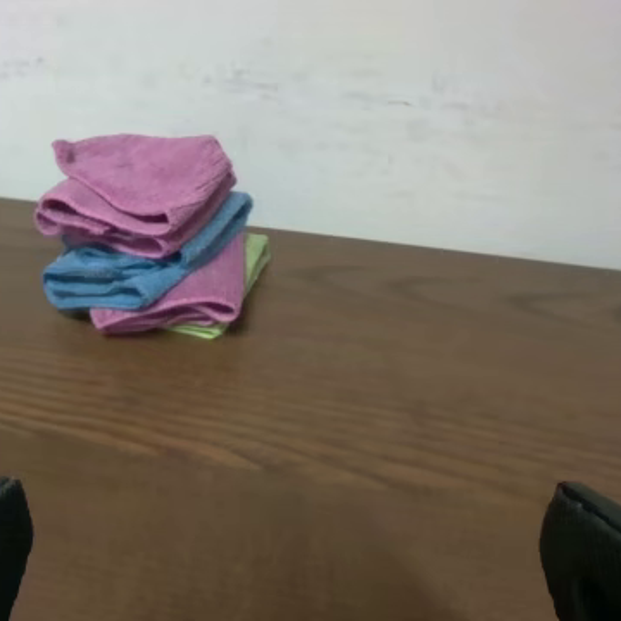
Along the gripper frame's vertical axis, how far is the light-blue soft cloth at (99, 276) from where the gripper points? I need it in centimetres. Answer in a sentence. The up/down offset of the light-blue soft cloth at (99, 276) from the tool axis, in the end effector's frame, is 8.4 cm down.
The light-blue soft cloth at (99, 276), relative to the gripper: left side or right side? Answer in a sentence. Horizontally, the light-blue soft cloth at (99, 276) is offset from the gripper to the left.
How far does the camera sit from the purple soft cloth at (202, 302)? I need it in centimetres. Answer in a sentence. From the viewpoint of this photo, the purple soft cloth at (202, 302) is 41.0 cm away.
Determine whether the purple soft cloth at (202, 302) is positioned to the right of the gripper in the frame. no
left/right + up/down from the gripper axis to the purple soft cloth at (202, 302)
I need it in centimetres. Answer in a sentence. The alignment correction needed for the purple soft cloth at (202, 302) in the tool frame is 5.7 cm left and 10.2 cm down.
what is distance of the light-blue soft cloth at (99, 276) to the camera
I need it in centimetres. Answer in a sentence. Judging by eye, the light-blue soft cloth at (99, 276) is 40.5 cm from the camera.
